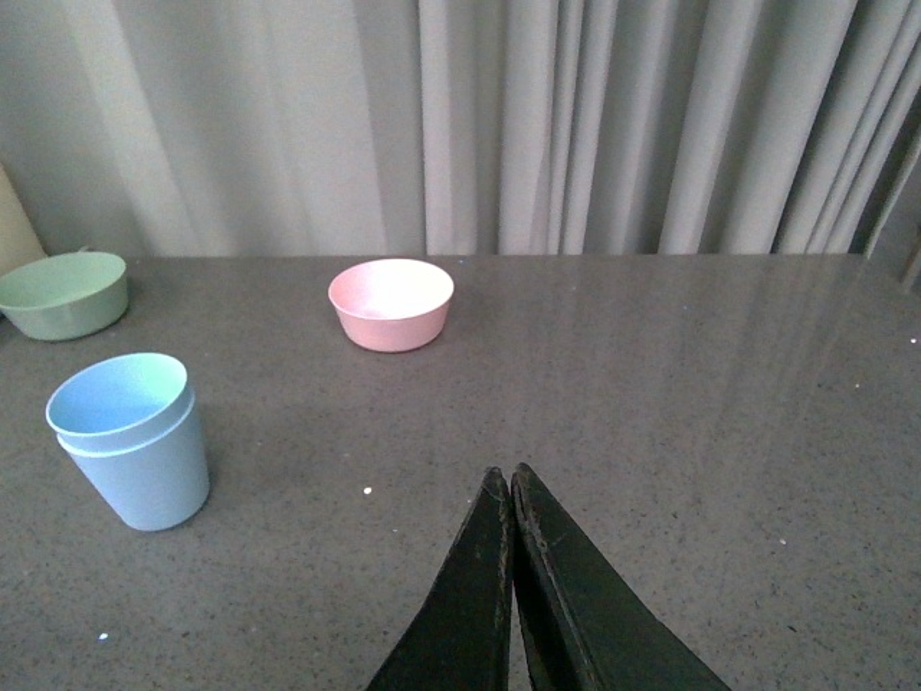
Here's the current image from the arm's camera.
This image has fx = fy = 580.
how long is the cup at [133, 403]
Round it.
4 inches
